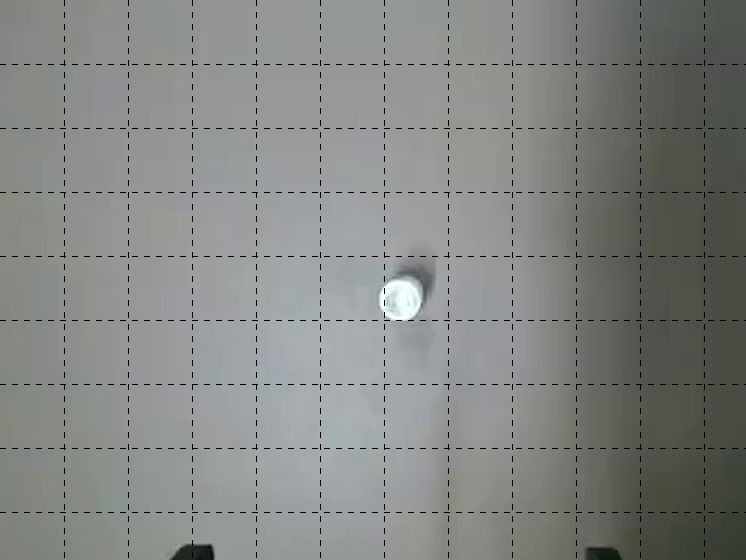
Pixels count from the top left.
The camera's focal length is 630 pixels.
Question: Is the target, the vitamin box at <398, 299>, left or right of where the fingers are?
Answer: left

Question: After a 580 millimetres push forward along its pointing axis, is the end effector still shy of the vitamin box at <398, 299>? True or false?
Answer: false

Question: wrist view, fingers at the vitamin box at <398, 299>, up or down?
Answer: up

